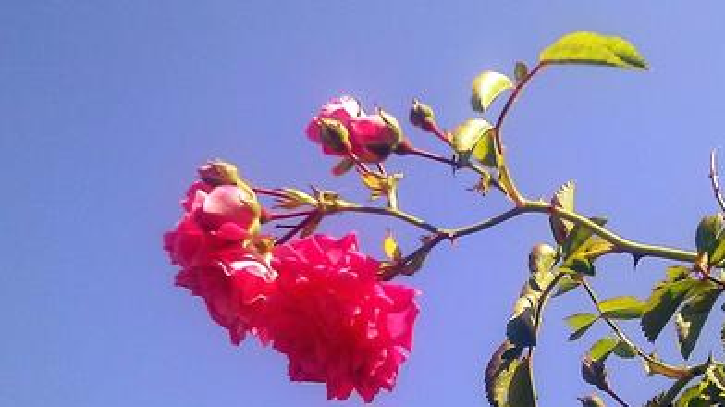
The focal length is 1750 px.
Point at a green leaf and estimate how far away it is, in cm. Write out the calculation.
Position in the image: (594, 50)
Edges: (544, 49), (644, 60)
Size in pixels = √((644 - 544)² + (60 - 49)²) = 101 px
True size ≈ 3.4 cm
Distance = focal length × true size / size in pixels = 1750 × 3.4 / 101 = 58.9 cm
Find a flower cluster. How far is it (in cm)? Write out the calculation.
Position in the image: (291, 289)
Edges: (184, 208), (400, 365)
Size in pixels = √((400 - 184)² + (365 - 208)²) = 267 px
True size ≈ 8.9 cm
Distance = focal length × true size / size in pixels = 1750 × 8.9 / 267 = 58.3 cm
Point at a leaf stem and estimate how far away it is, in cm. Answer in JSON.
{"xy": [718, 189], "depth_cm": 69.1}
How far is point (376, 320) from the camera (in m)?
0.596
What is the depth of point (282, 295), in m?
0.581
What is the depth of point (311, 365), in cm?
59.4
